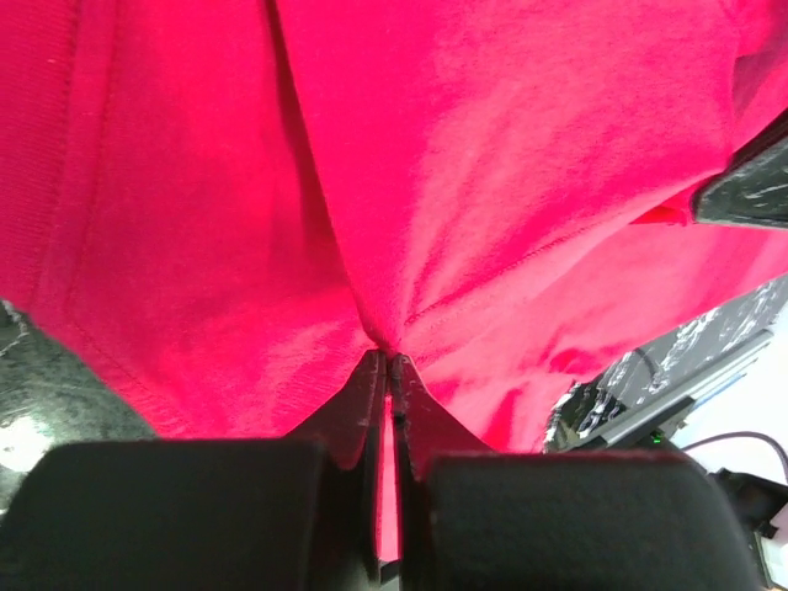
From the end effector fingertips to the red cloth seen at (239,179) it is 68 mm.
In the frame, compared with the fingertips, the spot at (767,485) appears lower.
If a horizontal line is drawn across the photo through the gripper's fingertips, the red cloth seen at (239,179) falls above it.
